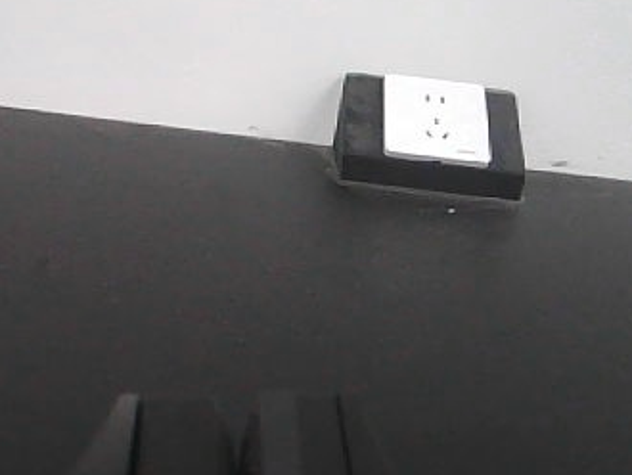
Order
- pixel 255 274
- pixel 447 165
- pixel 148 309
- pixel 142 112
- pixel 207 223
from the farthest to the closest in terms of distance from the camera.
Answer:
pixel 142 112 → pixel 447 165 → pixel 207 223 → pixel 255 274 → pixel 148 309

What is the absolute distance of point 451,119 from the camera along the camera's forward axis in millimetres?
785

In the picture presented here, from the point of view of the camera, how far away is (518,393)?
0.503 meters

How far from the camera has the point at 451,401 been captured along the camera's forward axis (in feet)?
1.596

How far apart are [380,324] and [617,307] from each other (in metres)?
0.168

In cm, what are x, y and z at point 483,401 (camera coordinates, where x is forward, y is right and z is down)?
(49.1, 8.4, 8.3)

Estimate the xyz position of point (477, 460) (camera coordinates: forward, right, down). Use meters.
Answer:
(0.443, 0.073, 0.102)

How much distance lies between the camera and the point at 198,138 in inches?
31.76

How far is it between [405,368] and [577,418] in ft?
0.288

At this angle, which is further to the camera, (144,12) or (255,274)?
(144,12)

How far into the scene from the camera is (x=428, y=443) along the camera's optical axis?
0.449 m

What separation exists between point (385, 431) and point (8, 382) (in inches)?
7.03

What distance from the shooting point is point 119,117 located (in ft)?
2.702

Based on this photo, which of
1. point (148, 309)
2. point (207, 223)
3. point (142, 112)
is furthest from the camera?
point (142, 112)

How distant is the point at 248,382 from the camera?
0.470m

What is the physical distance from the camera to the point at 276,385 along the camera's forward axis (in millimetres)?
471

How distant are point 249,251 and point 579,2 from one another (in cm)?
38.5

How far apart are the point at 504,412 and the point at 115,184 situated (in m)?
0.336

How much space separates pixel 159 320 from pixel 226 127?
1.156 feet

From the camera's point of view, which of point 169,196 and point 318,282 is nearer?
point 318,282

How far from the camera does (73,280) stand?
1.765 feet

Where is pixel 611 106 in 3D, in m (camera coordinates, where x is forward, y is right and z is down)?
(0.848, 0.255, -0.114)

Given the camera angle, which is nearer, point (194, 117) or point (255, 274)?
point (255, 274)
